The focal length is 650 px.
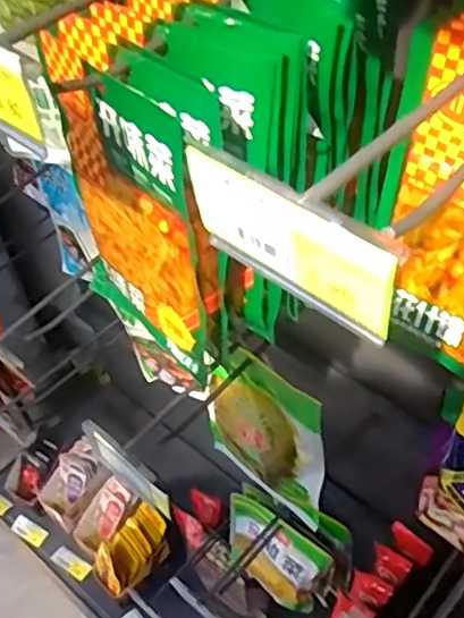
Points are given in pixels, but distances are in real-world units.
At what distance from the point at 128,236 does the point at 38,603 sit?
133.4 cm

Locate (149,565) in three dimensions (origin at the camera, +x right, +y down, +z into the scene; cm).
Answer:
(-16.3, 50.4, 123.9)

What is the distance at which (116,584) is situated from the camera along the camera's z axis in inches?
49.15

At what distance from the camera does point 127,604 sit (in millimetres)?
1282

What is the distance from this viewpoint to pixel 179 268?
0.383 m

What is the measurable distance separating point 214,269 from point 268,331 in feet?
0.257

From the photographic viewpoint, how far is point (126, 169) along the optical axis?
379mm

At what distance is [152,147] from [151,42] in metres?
0.067

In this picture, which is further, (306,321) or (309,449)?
(306,321)

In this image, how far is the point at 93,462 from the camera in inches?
54.52

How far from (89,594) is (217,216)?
4.264ft

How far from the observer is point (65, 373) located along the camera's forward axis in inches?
75.83

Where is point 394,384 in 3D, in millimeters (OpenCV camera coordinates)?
(222, 105, 883)

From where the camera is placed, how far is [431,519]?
0.667 metres

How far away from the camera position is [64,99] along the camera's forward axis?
38.8 cm

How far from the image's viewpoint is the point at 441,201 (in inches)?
14.39

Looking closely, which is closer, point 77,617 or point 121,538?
point 121,538

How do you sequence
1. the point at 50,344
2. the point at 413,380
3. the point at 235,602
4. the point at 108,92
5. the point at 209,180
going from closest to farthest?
the point at 209,180, the point at 108,92, the point at 413,380, the point at 235,602, the point at 50,344

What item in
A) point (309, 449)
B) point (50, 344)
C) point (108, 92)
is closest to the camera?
point (108, 92)

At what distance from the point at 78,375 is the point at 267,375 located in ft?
4.790

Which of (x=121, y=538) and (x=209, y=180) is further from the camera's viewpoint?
(x=121, y=538)

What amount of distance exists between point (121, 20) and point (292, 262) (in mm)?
229

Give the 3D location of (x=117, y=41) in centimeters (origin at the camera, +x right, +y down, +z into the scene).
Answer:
(-6.1, -14.1, 35.5)
